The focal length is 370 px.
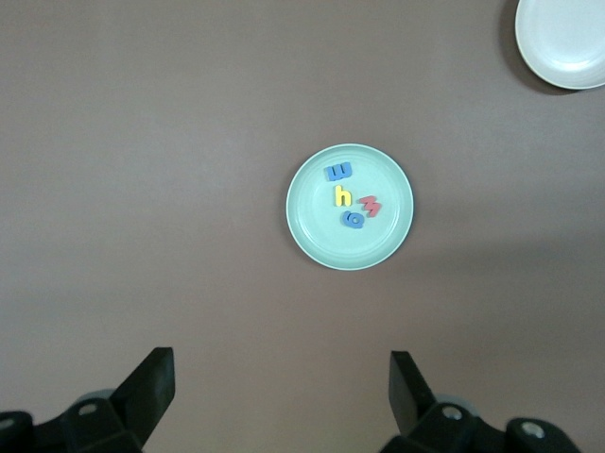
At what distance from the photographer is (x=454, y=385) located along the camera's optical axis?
0.64 meters

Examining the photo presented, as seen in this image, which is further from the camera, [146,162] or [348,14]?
[146,162]

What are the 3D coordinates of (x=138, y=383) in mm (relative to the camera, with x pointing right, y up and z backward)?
(-55, -51, -120)

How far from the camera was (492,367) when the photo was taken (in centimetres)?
62.7

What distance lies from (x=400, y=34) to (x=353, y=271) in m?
0.38

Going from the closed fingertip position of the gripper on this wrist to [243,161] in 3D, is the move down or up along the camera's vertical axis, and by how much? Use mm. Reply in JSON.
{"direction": "up", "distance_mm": 175}

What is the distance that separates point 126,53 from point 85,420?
63.3cm

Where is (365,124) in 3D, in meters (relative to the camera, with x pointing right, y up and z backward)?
(0.095, 0.170, -0.583)

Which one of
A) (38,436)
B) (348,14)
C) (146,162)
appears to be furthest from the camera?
(146,162)

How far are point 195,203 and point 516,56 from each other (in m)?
0.56

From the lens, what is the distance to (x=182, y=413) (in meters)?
0.67

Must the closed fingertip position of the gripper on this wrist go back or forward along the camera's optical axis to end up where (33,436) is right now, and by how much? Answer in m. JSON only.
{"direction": "back", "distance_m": 0.066}

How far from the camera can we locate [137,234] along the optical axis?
62.3 cm

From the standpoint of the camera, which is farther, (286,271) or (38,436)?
(286,271)

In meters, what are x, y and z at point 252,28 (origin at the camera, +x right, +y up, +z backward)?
(-0.082, 0.317, -0.570)

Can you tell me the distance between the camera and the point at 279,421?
659mm

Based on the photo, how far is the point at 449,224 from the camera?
1.964 feet

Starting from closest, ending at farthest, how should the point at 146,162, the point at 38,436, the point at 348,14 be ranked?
the point at 38,436 < the point at 348,14 < the point at 146,162

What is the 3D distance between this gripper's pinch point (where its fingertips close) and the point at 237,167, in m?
0.48

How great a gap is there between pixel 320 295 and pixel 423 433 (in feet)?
1.75

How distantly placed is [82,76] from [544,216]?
2.578 feet

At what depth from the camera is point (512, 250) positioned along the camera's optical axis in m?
0.60

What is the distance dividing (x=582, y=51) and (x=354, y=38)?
344 millimetres

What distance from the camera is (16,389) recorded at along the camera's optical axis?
0.67 m

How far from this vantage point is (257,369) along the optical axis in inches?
25.49

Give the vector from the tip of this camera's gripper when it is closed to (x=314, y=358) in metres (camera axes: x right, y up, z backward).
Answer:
(0.026, -0.161, -0.475)

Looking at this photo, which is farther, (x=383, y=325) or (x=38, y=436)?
(x=383, y=325)
